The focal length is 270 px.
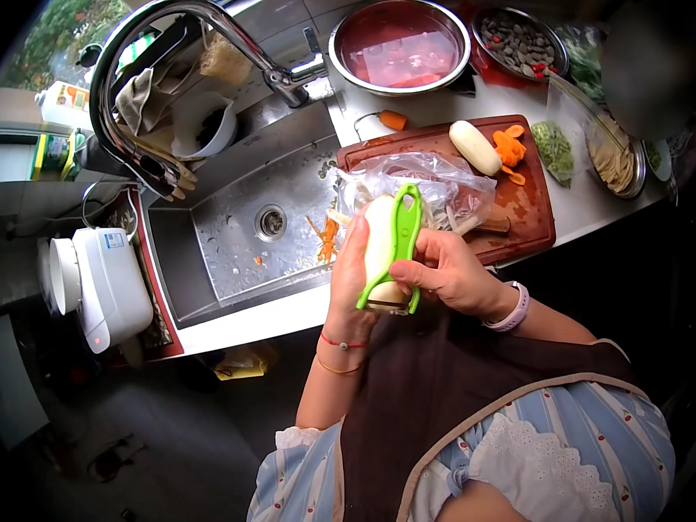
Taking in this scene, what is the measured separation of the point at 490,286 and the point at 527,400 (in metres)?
0.114

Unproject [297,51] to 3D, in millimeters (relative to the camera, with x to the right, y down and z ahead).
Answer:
(-123, -456, 449)

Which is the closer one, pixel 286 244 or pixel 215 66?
pixel 215 66

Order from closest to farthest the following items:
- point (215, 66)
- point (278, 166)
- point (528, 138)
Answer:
point (215, 66) < point (528, 138) < point (278, 166)

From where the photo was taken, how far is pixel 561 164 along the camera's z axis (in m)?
0.389

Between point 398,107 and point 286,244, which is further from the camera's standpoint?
point 286,244

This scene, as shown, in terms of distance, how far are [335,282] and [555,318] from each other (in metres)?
0.256

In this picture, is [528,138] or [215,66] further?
[528,138]

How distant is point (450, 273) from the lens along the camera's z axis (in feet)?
0.750

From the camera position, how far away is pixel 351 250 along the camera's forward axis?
29.0 cm

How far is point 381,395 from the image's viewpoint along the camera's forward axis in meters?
0.243

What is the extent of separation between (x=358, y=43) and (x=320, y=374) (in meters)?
0.567

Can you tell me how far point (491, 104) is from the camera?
423 mm

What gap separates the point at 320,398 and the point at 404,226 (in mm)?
236

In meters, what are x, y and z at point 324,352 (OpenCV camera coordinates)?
(-0.029, 0.107, 0.303)

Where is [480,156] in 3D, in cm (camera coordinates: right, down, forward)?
(22.1, -17.8, 38.8)

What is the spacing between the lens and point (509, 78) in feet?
1.317

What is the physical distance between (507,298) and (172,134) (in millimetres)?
671

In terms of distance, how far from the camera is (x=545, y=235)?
16.59 inches

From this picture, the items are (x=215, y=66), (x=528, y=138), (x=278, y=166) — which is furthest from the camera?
(x=278, y=166)

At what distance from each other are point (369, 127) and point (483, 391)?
48.7cm

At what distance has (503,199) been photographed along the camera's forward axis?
43.3 centimetres

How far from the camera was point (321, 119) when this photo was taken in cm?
60.3
